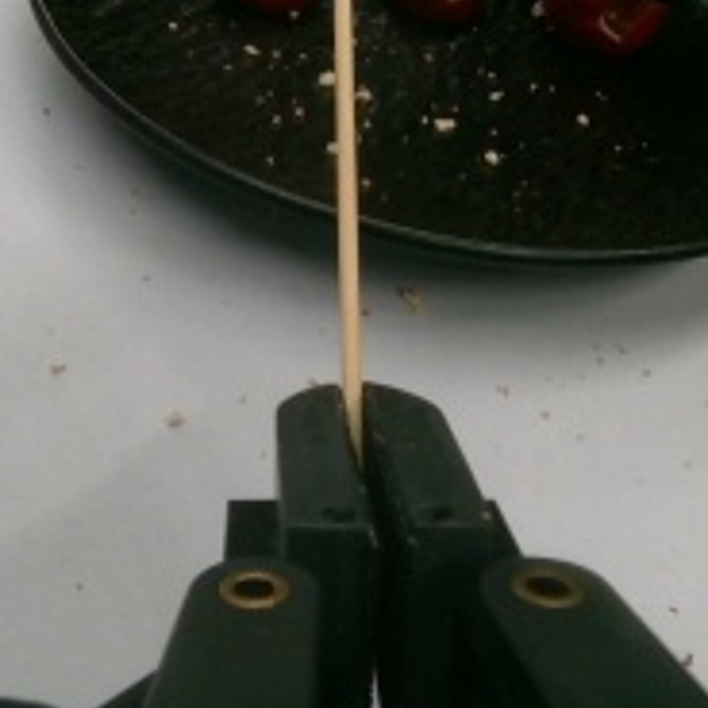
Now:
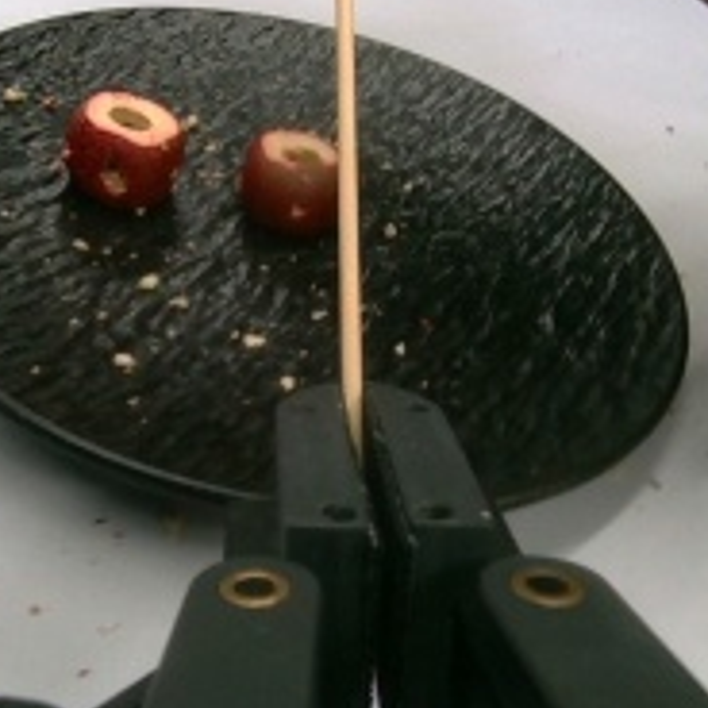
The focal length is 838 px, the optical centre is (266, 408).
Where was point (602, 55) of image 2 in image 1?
out of view
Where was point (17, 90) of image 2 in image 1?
out of view
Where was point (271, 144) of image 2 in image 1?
out of view
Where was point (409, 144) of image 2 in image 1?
out of view
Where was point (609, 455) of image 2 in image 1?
out of view
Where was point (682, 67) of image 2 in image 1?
out of view
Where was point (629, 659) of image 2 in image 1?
on the gripper
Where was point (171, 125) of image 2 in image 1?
out of view
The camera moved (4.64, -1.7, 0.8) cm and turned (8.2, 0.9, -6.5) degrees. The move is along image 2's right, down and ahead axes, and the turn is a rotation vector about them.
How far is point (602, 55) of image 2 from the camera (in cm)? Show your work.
In image 1: out of view, so can't triangulate
Depth ~ 38.4 cm
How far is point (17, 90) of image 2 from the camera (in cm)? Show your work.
In image 1: out of view, so can't triangulate
Depth ~ 23.2 cm
